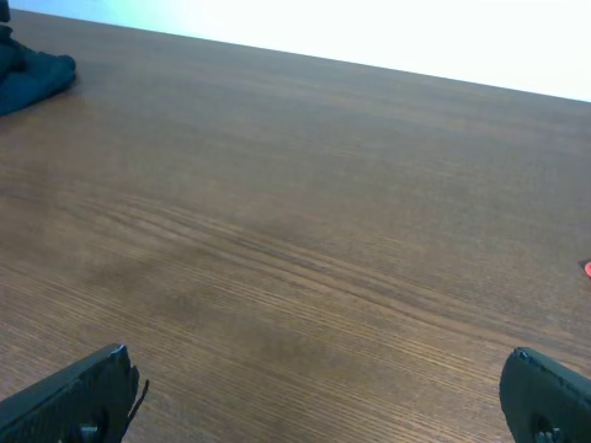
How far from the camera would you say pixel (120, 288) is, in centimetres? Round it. 29
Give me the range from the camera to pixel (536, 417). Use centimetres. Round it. 8
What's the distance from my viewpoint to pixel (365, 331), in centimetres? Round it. 26
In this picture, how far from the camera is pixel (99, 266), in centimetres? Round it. 31
